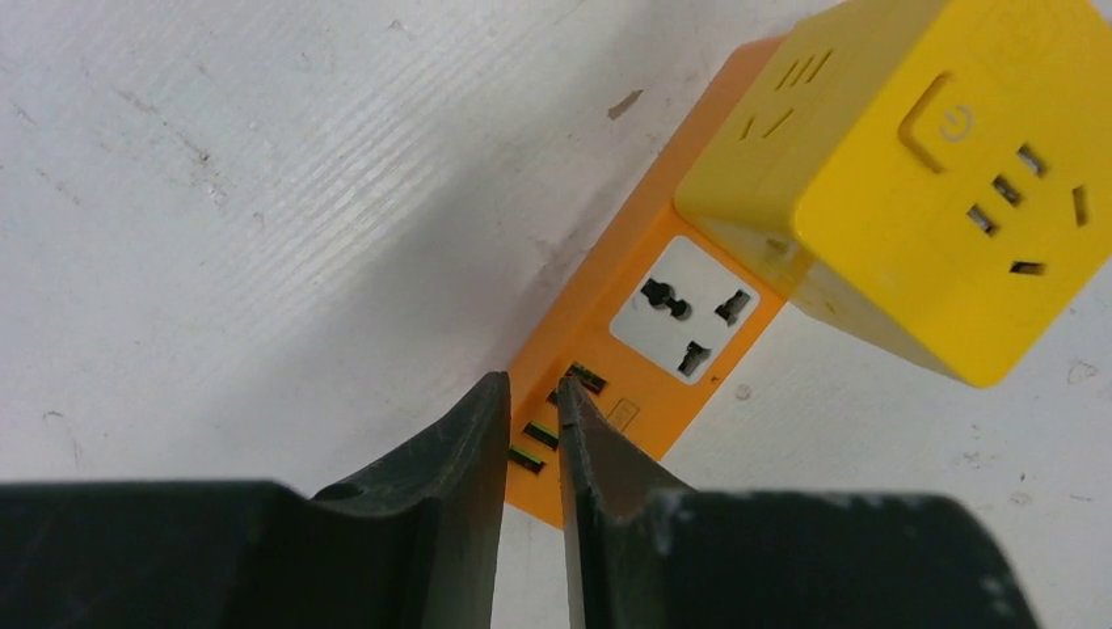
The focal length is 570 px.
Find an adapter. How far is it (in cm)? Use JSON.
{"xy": [893, 182], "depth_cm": 9.5}
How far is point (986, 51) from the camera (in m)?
0.090
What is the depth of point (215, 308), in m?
0.174
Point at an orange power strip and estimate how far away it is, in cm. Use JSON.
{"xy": [661, 311], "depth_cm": 16.0}
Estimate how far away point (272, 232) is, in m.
0.170
